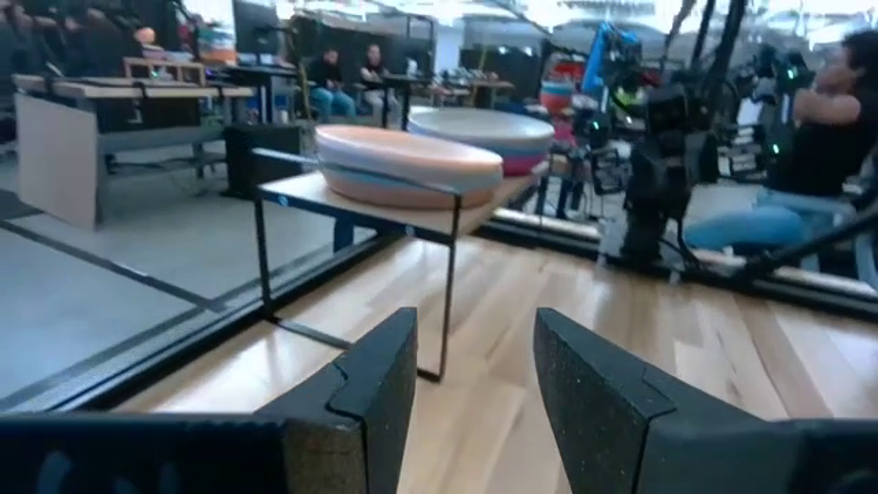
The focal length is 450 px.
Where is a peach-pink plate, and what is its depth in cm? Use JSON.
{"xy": [428, 159], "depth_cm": 36.5}
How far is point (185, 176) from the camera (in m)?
3.900
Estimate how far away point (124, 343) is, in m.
1.736
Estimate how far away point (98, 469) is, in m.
0.035
